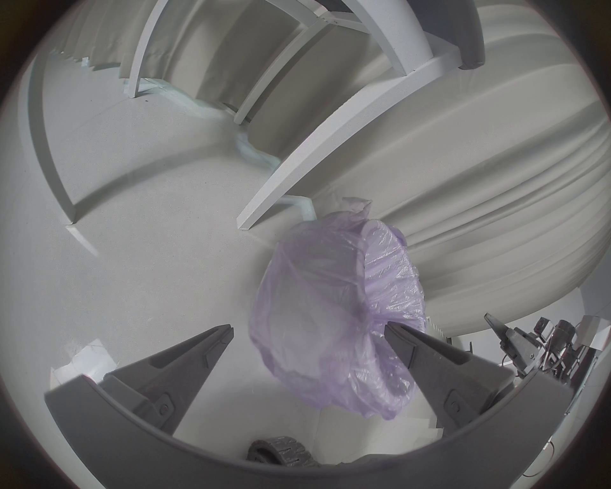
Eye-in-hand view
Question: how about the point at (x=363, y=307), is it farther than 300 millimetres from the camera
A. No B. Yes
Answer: A. No

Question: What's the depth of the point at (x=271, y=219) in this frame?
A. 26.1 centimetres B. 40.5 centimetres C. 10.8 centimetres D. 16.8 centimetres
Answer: B. 40.5 centimetres

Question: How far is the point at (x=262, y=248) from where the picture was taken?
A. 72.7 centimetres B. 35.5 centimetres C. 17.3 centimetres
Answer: B. 35.5 centimetres

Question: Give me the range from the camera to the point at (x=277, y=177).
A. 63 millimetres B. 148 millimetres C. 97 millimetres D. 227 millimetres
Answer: D. 227 millimetres

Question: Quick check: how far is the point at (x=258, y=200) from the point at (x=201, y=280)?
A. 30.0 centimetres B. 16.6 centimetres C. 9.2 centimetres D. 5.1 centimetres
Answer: B. 16.6 centimetres

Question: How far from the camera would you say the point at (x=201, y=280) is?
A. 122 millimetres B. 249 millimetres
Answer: B. 249 millimetres

